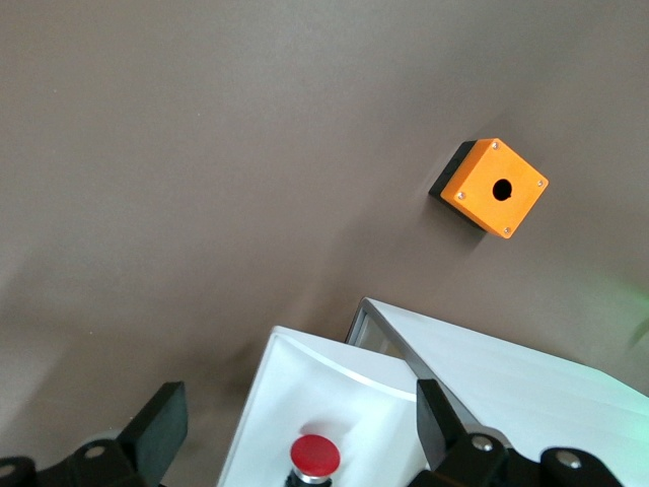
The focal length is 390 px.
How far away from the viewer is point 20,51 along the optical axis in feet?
1.16

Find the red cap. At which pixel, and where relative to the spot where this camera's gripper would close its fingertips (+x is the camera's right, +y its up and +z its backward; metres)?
(315,455), offset (0.003, -0.099, -0.131)

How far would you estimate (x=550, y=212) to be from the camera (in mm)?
470

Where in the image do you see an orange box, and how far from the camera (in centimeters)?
(489, 185), 38.5 centimeters

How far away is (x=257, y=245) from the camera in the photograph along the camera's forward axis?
0.42 meters

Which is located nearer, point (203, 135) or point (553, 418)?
point (553, 418)

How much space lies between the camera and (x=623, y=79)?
17.64 inches

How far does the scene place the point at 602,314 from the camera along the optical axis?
513 millimetres

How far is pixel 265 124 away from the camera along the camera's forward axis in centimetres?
39.9

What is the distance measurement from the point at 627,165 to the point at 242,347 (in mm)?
508

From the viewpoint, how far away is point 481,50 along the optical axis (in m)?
0.42

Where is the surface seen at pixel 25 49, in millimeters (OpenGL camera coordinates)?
(-273, 178, -353)

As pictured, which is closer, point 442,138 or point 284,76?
point 284,76

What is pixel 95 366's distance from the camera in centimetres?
42.3

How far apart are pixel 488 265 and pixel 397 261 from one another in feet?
0.38

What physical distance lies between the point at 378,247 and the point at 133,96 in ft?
0.96

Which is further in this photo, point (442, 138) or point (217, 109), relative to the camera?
point (442, 138)

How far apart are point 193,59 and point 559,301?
510mm

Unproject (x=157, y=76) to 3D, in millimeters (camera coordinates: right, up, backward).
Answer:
(-162, 162, -374)
